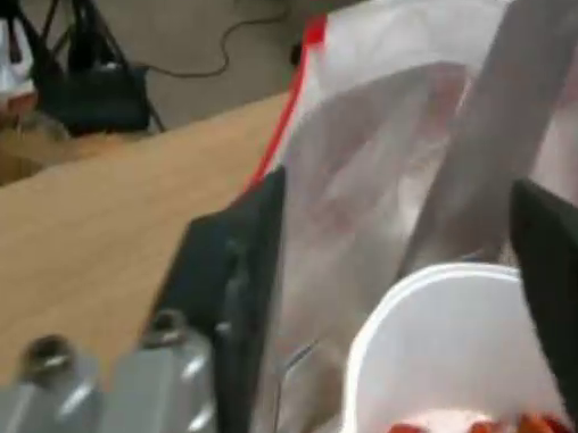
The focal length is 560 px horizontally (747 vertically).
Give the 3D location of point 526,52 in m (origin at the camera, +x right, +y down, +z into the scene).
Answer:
(0.121, -0.063, 0.272)

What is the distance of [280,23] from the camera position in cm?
267.0

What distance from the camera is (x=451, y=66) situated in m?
0.249

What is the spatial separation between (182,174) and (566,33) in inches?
17.07

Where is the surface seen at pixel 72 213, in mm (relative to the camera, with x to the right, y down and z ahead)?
(-213, -2, 579)

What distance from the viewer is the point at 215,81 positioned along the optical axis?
7.630ft

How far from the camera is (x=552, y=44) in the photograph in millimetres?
284

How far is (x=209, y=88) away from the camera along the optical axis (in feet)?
7.505

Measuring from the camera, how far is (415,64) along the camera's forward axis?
0.237m

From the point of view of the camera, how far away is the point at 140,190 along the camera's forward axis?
60.6cm

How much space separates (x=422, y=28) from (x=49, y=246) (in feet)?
1.409

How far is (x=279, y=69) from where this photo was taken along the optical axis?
2404 mm

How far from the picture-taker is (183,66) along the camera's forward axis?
2.384 meters

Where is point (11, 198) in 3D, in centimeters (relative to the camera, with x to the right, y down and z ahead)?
(-27.4, -1.4, 58.8)
